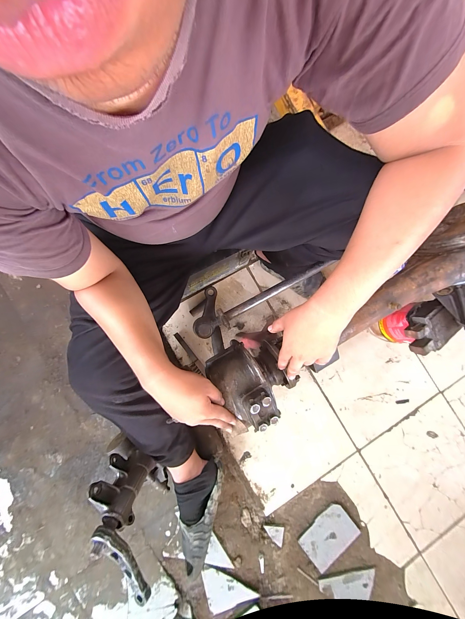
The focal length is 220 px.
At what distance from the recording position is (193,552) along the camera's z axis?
1.908 ft

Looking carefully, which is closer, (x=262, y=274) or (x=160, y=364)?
(x=160, y=364)

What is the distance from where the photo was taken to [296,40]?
0.19 meters

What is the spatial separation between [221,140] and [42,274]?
30.2 cm

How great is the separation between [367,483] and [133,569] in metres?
0.74

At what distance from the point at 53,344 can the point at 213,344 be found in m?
0.58

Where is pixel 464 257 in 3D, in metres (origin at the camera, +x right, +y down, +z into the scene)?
(0.528, -0.118, 0.496)

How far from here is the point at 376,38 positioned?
19.3cm

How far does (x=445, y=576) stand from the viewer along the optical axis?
2.291ft

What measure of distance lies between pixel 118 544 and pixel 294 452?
0.55 metres

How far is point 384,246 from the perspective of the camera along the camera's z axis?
0.28 m

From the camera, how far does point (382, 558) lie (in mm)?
706

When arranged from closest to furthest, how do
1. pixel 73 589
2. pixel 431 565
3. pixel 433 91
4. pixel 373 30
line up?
pixel 373 30 → pixel 433 91 → pixel 73 589 → pixel 431 565

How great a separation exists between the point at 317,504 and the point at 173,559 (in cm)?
49.1

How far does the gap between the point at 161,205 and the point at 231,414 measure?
38.9 cm

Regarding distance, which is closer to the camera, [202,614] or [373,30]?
[373,30]

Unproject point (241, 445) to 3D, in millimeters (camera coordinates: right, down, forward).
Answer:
(31, 474, 759)

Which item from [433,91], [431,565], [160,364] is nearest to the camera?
[433,91]

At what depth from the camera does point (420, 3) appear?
17.7cm

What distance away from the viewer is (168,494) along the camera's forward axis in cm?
70.7

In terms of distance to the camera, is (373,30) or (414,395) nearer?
(373,30)

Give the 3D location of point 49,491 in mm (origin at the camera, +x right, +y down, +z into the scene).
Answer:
(-570, 567, 680)

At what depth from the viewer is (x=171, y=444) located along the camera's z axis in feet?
1.97
